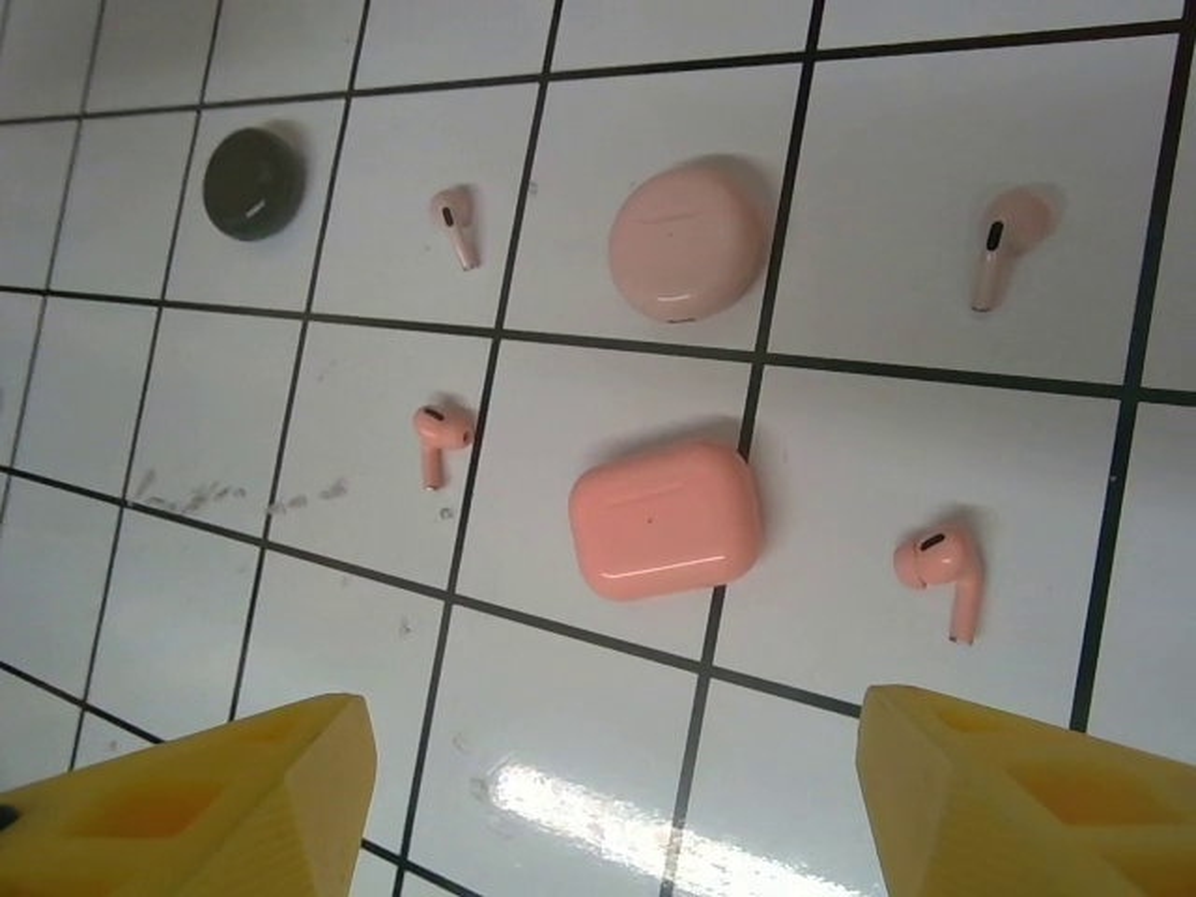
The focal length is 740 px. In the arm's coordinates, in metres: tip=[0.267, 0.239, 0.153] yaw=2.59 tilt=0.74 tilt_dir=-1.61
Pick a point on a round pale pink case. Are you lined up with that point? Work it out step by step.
Round pale pink case: pixel (686, 234)
Where the gripper would land if it went straight down: (809, 638)
Offset right in the picture ~ -0.024 m
Offset up in the picture ~ 0.123 m
Picture right, in the arm's axes = (cos(yaw), sin(yaw)) = (cos(2.59), sin(2.59)) = (-0.852, 0.524)
Picture up, in the arm's axes = (-sin(yaw), cos(yaw)) = (-0.524, -0.852)
Move = offset right * picture right + offset up * picture up = -0.024 * (-0.852, 0.524) + 0.123 * (-0.524, -0.852) = (-0.044, -0.117) m
Goal = tip + move = (0.267, 0.239) + (-0.044, -0.117) = (0.223, 0.122) m
Length of the move = sqrt((-0.044)**2 + (-0.117)**2) = 0.125 m
Lined up (within 0.02 m)? 0.125 >= 0.02, so no
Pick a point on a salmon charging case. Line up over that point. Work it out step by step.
Salmon charging case: pixel (666, 522)
Where the gripper would land if it went straight down: (809, 638)
Offset right in the picture ~ -0.036 m
Offset up in the picture ~ 0.035 m
Picture right, in the arm's axes = (cos(yaw), sin(yaw)) = (cos(2.59), sin(2.59)) = (-0.852, 0.524)
Picture up, in the arm's axes = (-sin(yaw), cos(yaw)) = (-0.524, -0.852)
Move = offset right * picture right + offset up * picture up = -0.036 * (-0.852, 0.524) + 0.035 * (-0.524, -0.852) = (0.012, -0.049) m
Goal = tip + move = (0.267, 0.239) + (0.012, -0.049) = (0.279, 0.190) m
Length of the move = sqrt(0.012**2 + (-0.049)**2) = 0.050 m
Lined up before the move (within 0.02 m)? 0.050 >= 0.02, so no
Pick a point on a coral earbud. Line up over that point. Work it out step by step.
Coral earbud: pixel (937, 559)
Where the gripper would land if it went straight down: (809, 638)
Offset right in the picture ~ 0.038 m
Offset up in the picture ~ 0.022 m
Picture right, in the arm's axes = (cos(yaw), sin(yaw)) = (cos(2.59), sin(2.59)) = (-0.852, 0.524)
Picture up, in the arm's axes = (-sin(yaw), cos(yaw)) = (-0.524, -0.852)
Move = offset right * picture right + offset up * picture up = 0.038 * (-0.852, 0.524) + 0.022 * (-0.524, -0.852) = (-0.044, 0.001) m
Goal = tip + move = (0.267, 0.239) + (-0.044, 0.001) = (0.223, 0.240) m
Length of the move = sqrt((-0.044)**2 + 0.001**2) = 0.044 m
Lined up before the move (within 0.02 m)? 0.044 >= 0.02, so no
